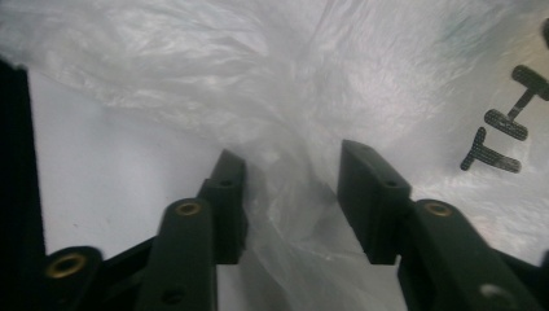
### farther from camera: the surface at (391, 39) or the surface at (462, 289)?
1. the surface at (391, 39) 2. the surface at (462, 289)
1

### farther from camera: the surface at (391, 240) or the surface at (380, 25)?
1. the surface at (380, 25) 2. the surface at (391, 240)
1

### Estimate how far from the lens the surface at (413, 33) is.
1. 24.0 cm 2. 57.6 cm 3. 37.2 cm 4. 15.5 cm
4

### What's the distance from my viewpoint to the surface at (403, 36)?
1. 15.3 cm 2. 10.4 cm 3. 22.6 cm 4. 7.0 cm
1

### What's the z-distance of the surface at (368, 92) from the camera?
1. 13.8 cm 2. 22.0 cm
1

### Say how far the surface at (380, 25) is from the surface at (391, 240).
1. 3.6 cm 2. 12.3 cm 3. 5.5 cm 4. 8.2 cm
2

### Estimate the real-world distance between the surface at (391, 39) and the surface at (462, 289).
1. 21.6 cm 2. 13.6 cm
2

